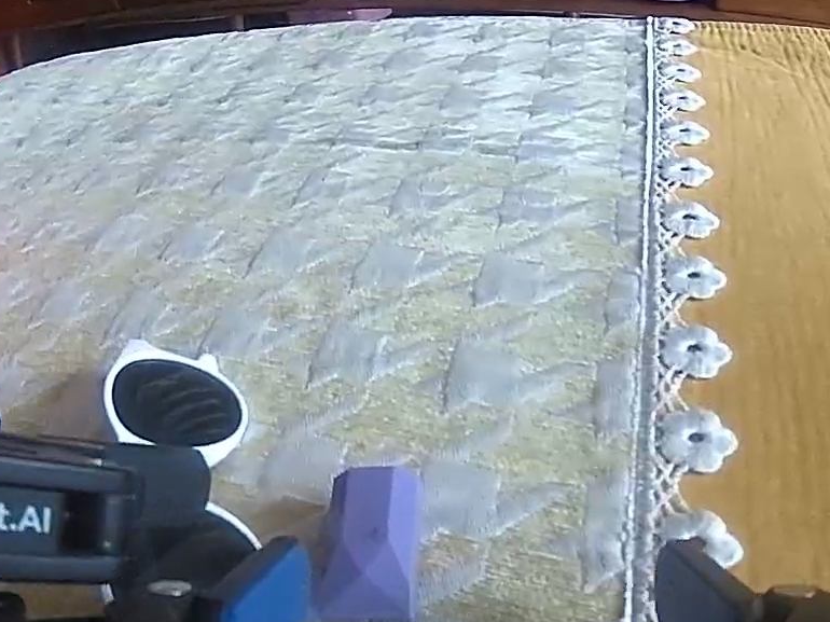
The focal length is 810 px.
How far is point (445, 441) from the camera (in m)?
0.212
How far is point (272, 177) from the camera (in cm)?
32.9
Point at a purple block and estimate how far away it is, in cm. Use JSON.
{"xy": [368, 581], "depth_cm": 16.8}
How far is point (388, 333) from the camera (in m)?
0.247
